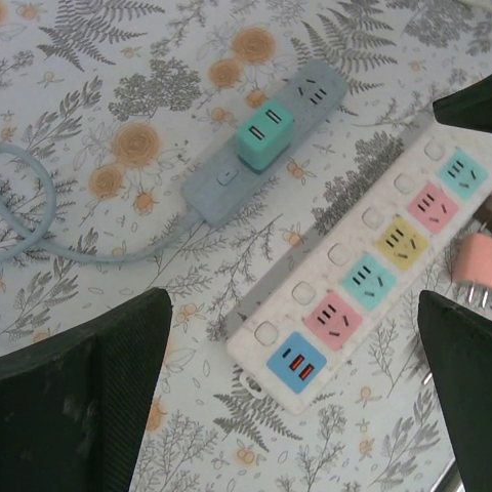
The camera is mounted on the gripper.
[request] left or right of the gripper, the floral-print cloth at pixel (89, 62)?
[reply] Left.
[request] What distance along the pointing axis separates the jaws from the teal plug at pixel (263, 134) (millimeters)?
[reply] Roughly 166mm.
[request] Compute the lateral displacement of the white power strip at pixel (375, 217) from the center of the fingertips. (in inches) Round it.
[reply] Right by 3in.
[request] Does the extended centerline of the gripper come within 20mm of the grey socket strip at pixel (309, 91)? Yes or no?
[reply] No.
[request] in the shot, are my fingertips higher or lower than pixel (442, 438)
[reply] Higher.
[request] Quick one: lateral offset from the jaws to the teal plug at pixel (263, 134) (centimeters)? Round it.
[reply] Left by 2cm.
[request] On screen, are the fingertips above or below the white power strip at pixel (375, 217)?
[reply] Below.
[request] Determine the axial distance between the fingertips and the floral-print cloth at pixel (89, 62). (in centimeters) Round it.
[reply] Roughly 28cm.
